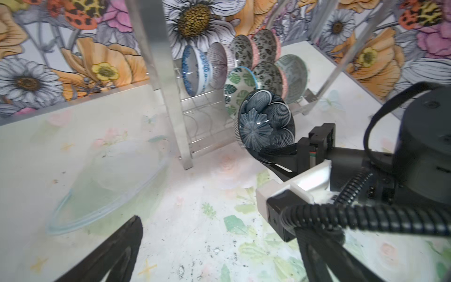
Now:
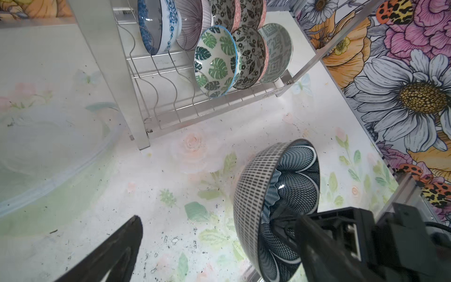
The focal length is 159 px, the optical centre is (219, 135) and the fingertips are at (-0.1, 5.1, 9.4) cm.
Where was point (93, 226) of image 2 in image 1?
[152, 232]
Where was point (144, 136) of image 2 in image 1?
[189, 156]
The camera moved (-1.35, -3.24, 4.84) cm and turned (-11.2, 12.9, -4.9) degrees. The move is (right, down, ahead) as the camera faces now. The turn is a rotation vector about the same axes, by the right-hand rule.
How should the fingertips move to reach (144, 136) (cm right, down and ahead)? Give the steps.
Same point in image 1: (189, 156)
Lens distortion: small, but non-square pixels can throw off triangulation
Depth ≈ 26.5 cm
Right of the camera = (x − centre x) × depth ÷ focal length = (144 − 219) × 26.5 ÷ 159 = -12.5 cm
Down from the camera = (y − centre y) × depth ÷ focal length = (136 − 135) × 26.5 ÷ 159 = 0.2 cm
From the fingertips = (right, down, depth) − fingertips = (-12.5, 0.2, 26.5) − (-0.1, 5.1, 9.4) = (-12.4, -4.9, 17.1) cm
Would closing now pinch that exact spot? no
